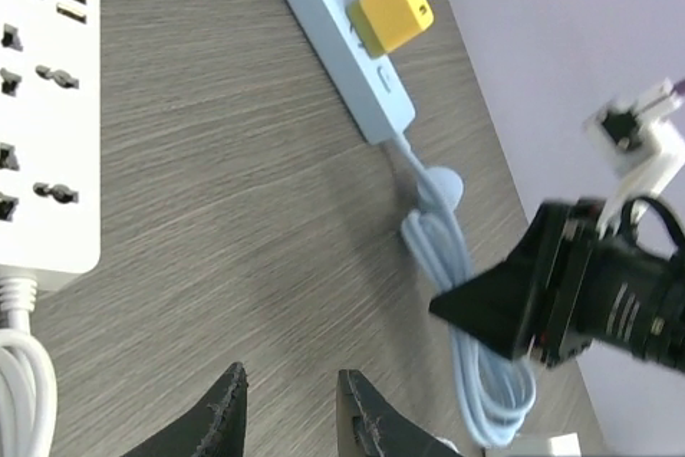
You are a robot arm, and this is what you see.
Tell me the name of whichever is farther from the gripper's fingertips, the light blue socket strip located at <342, 48> or the white power strip located at <20, 102>.
light blue socket strip
moving the yellow plug right: does that increase its distance from the gripper?
Yes
If the yellow plug is the reference, is the white power strip located at <20, 102> closer to the camera or farther away?
closer
Which way does the yellow plug have to go in the picture to reach the white power strip located at <20, 102>? Up or down?
down
